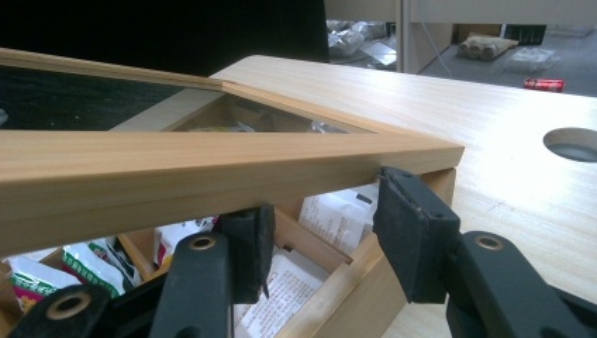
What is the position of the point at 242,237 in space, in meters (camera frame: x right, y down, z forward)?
(-0.013, 0.016, 0.072)

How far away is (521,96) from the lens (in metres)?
0.330

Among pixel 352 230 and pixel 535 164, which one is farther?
pixel 535 164

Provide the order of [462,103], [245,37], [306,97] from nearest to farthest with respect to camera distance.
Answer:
[462,103] < [306,97] < [245,37]

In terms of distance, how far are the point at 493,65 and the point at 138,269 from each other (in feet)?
6.370

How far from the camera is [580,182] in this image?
231 millimetres

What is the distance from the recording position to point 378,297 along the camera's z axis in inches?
5.89

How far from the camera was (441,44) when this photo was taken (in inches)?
69.64

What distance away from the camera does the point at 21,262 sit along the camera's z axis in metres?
0.168

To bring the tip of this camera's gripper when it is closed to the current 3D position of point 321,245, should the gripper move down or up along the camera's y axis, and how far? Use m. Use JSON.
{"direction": "down", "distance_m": 0.031}

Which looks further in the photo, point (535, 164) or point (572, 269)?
point (535, 164)

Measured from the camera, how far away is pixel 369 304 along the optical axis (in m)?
0.146

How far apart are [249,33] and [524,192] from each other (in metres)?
1.102

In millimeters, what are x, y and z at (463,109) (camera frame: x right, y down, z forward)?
(182, -66, 334)

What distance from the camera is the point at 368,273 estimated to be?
13.1 cm

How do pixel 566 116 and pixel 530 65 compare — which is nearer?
pixel 566 116

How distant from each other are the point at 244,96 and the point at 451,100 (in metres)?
0.236

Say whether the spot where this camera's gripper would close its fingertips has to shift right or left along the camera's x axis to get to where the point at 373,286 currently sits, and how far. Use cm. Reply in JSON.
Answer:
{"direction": "right", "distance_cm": 2.6}

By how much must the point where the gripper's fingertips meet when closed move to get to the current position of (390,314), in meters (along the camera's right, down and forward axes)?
(0.045, 0.077, 0.063)

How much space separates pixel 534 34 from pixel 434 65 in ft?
1.806

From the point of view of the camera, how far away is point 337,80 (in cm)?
45.2

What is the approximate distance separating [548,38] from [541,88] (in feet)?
2.050

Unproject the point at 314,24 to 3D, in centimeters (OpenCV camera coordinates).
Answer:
(7.5, -65.0, 137.5)

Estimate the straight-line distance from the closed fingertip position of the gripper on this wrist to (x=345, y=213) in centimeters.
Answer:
7.5

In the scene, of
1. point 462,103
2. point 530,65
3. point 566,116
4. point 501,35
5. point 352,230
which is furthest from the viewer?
point 501,35

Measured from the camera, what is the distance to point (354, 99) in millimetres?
400

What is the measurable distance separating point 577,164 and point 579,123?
0.062 metres
